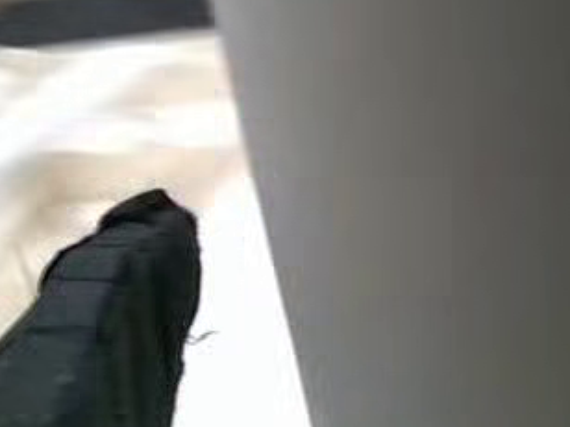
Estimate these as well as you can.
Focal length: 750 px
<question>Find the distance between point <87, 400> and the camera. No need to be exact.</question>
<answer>0.07 metres</answer>
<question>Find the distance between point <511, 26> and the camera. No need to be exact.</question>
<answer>0.04 metres</answer>
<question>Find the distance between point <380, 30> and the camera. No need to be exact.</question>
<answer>0.05 metres</answer>
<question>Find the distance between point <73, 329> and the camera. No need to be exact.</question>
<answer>0.07 metres</answer>
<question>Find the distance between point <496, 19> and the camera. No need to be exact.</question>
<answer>0.04 metres</answer>
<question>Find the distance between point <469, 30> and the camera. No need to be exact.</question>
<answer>0.05 metres</answer>
